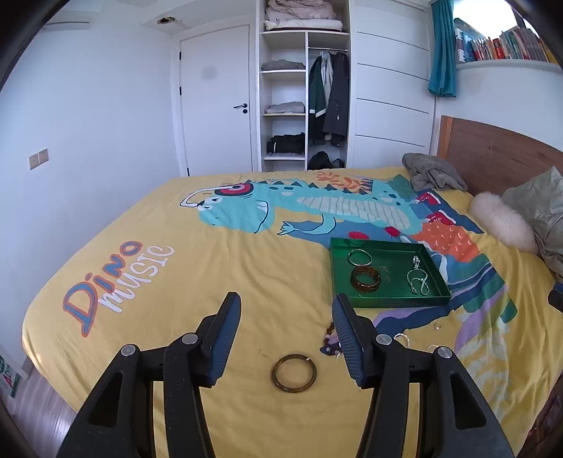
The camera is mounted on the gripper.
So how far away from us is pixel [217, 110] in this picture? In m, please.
The depth is 1.949 m.
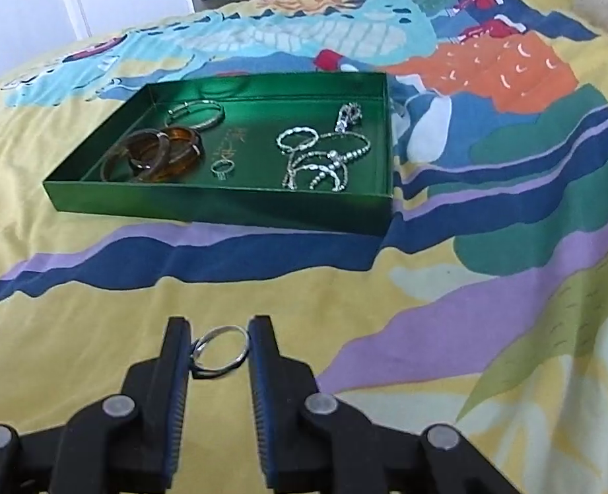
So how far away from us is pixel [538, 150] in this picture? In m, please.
The depth is 0.288 m.
